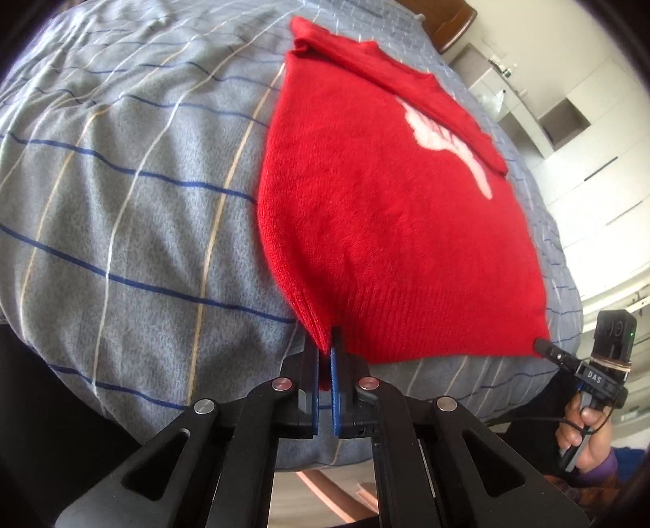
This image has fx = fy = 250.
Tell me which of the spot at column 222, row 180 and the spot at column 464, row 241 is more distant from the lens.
spot at column 464, row 241
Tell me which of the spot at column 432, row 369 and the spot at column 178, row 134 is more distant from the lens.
spot at column 432, row 369
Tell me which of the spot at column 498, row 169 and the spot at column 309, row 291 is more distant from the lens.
spot at column 498, row 169
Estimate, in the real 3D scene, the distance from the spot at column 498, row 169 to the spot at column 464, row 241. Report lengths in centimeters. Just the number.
23.2
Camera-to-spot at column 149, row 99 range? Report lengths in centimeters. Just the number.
10.7
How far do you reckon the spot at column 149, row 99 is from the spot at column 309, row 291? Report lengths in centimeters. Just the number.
16.4
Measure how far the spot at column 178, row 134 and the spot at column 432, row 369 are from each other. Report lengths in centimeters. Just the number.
21.8
